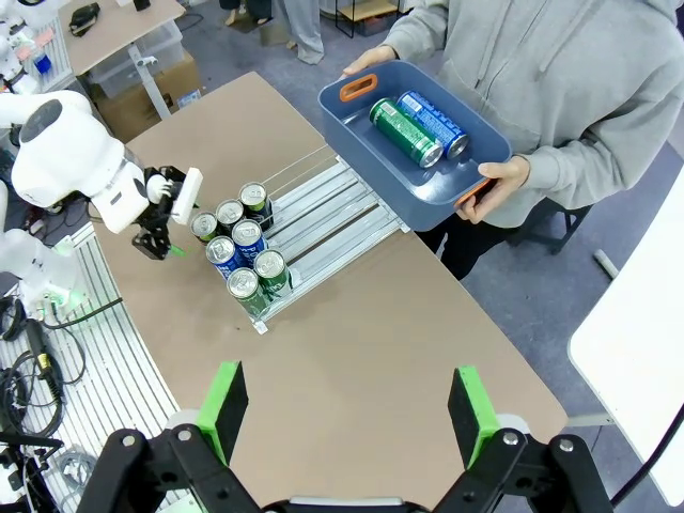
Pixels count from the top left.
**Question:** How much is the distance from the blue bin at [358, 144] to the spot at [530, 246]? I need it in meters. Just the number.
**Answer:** 1.561

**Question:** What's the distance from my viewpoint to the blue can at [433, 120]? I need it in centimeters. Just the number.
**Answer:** 58.5

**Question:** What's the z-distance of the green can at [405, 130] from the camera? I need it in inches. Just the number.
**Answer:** 23.1

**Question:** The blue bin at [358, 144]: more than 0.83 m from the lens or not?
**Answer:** No

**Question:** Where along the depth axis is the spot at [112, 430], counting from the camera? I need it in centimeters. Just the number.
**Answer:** 76.1

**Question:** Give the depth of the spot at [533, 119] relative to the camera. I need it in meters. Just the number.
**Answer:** 0.548

